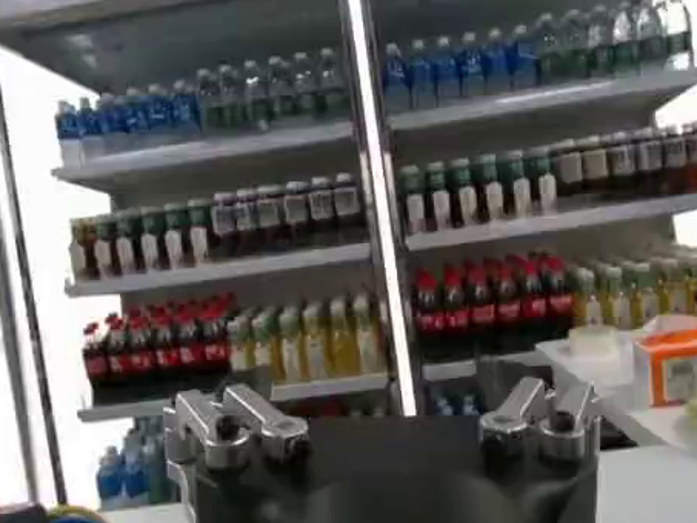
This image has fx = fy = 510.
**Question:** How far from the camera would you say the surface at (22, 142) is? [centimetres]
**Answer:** 209.1 centimetres.

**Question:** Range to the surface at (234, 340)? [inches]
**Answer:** 56.8 inches.

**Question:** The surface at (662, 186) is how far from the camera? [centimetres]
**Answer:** 138.7 centimetres.

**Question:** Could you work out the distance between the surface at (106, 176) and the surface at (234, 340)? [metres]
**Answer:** 0.644 metres.

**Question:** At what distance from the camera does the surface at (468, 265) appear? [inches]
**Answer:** 59.6 inches.

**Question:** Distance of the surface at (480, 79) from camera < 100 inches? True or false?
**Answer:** True.

